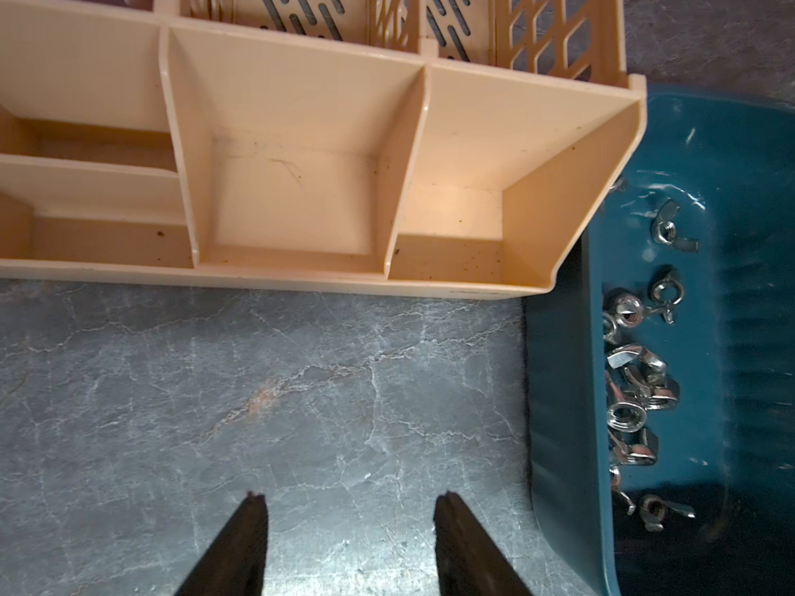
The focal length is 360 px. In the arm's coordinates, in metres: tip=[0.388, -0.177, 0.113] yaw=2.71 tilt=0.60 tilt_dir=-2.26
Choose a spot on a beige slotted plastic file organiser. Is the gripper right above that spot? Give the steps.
Beige slotted plastic file organiser: pixel (96, 122)
Going straight down, the gripper lands at: (318, 426)
Gap right in the picture ≈ -0.100 m
Gap up in the picture ≈ 0.132 m
Picture right, in the arm's axes = (cos(yaw), sin(yaw)) = (cos(2.71), sin(2.71)) = (-0.908, 0.418)
Picture up, in the arm's axes = (-sin(yaw), cos(yaw)) = (-0.418, -0.908)
Move = gap right · picture right + gap up · picture up = -0.100 · (-0.908, 0.418) + 0.132 · (-0.418, -0.908) = (0.036, -0.162) m
Target = tip + move = (0.388, -0.177) + (0.036, -0.162) = (0.424, -0.339) m
Distance to move = √(0.036² + (-0.162)²) = 0.166 m
Lined up (within 0.02 m)? 0.166 ≥ 0.02, so no
